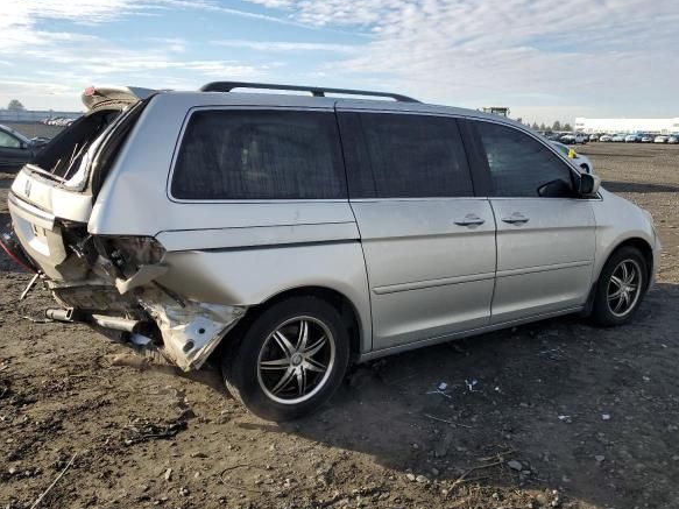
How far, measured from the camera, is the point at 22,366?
180 inches

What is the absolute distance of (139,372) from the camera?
4562 mm

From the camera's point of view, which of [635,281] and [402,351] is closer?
[402,351]

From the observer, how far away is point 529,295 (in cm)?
498

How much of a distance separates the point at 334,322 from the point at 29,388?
213 cm

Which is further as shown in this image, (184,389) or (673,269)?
(673,269)

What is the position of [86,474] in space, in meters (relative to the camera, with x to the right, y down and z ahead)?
(-1.31, 1.14, 3.28)

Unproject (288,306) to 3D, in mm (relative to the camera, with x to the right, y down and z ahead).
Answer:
(-298, 305, 3687)

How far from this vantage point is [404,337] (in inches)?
170

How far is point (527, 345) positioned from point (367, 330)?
6.01 feet

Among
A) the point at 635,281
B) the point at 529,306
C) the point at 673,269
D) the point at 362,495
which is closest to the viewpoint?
the point at 362,495

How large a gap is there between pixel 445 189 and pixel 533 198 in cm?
92

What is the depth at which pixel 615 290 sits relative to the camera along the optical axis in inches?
227

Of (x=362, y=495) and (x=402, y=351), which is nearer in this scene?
(x=362, y=495)

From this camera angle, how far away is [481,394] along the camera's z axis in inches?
172

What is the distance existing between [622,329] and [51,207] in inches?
188

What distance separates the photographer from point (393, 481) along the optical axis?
131 inches

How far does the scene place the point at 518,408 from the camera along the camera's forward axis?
4.17m

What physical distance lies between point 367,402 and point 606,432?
148 centimetres

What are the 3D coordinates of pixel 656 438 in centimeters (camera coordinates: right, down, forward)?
(189, 110, 379)

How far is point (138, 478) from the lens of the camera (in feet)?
10.7

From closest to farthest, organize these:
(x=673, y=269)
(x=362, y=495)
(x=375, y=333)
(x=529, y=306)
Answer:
(x=362, y=495) → (x=375, y=333) → (x=529, y=306) → (x=673, y=269)

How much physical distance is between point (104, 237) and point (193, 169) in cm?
60
